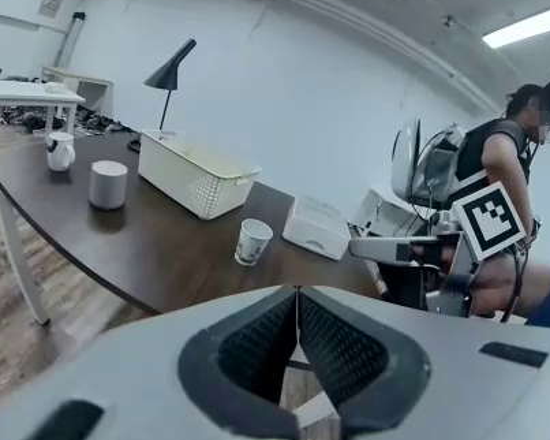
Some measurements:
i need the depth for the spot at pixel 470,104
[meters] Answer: About 2.183 m.
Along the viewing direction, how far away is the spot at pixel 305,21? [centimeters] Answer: Looks like 209.7 cm.
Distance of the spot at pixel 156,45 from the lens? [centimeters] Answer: 238.9 cm, roughly.
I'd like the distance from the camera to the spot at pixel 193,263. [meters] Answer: About 0.420 m.
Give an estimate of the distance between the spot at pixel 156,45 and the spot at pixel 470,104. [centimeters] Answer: ~531.8 cm
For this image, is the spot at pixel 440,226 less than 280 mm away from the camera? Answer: yes
